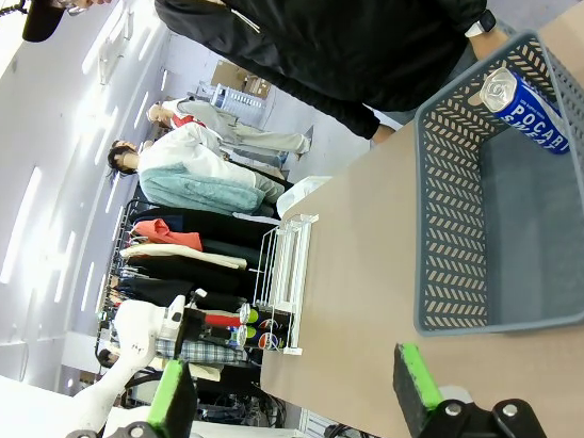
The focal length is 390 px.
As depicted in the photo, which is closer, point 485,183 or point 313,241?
point 485,183

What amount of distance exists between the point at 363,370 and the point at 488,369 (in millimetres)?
302

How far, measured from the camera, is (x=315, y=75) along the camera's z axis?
706 millimetres

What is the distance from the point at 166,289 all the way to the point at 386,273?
3.437ft

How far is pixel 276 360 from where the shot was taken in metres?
1.121

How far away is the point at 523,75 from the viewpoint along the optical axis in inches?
15.59

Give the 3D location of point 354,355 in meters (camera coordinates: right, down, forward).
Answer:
(0.124, 0.274, 0.735)

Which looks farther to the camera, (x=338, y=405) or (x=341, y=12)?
(x=338, y=405)

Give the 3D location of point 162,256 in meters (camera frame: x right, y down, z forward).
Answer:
(-0.518, 0.147, 1.480)

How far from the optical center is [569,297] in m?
0.348

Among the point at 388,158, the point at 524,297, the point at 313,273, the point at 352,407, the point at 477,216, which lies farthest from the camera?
the point at 313,273

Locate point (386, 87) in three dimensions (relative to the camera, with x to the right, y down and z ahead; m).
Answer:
(0.183, -0.257, 0.710)

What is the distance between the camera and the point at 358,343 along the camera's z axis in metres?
0.737

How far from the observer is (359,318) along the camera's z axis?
762 millimetres

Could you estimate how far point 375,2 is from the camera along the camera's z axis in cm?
55.4

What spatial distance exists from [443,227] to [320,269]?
1.840 ft

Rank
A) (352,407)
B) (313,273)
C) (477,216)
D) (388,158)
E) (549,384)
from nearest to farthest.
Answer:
(549,384) → (477,216) → (352,407) → (388,158) → (313,273)

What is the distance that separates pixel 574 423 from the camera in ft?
0.941

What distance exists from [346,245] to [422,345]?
1.201 feet

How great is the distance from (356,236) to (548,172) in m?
0.491

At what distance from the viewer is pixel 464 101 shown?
47.1 cm

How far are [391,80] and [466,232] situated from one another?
0.351 m

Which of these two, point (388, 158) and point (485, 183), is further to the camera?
point (388, 158)
